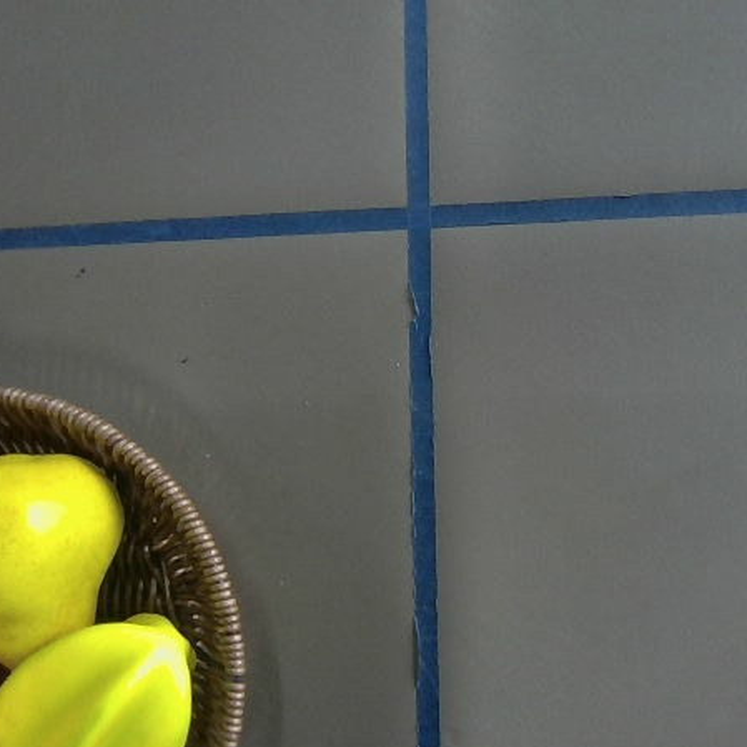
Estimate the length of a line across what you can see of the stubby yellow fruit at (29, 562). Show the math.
Actual size ≈ 7.6 cm
Edges: (29, 455), (29, 653)
Size in the image = 653 − 455 = 198 px
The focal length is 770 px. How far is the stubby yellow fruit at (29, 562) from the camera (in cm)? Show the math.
Depth = focal length × actual size / size in the image = 770 × 7.6 / 198 = 29.6 cm
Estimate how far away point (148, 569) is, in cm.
33.7
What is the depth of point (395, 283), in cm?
34.0
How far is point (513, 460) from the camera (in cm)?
33.5
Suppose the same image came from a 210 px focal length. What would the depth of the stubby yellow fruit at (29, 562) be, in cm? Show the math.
Depth = focal length × actual size / size in the image = 210 × 7.6 / 198 = 8.1 cm
